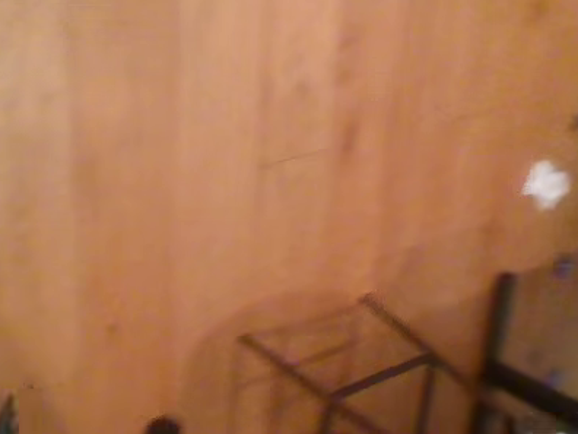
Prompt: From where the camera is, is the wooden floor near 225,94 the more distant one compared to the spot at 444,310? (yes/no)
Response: no

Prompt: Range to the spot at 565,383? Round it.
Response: Close to 257 cm.

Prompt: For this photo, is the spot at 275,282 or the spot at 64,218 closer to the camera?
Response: The spot at 64,218 is closer to the camera.

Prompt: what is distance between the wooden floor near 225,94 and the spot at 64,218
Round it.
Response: Close to 28 cm.

